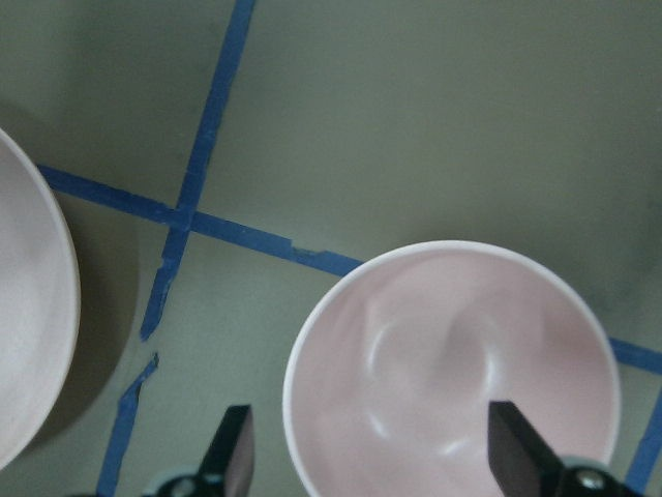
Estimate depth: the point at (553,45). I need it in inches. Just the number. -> 8.6
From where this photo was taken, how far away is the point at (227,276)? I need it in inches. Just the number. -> 9.3
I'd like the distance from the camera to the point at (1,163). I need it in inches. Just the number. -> 9.2
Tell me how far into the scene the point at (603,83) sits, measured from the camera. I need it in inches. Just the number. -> 8.5
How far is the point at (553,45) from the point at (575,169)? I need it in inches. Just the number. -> 2.3
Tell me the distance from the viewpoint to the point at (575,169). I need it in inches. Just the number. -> 8.7
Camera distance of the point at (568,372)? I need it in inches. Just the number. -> 8.4
